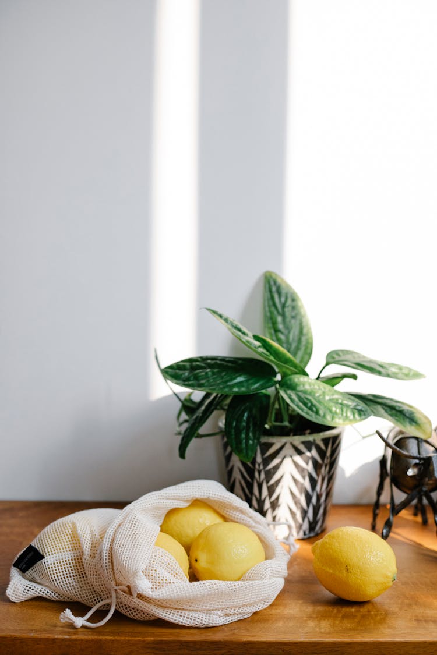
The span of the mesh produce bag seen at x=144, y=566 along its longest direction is 256mm.
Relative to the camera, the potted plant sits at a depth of 973mm.
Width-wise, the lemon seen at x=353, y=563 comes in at 66mm.
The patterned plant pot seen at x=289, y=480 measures 118mm across.
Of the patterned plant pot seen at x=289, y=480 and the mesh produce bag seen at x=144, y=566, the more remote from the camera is the patterned plant pot.
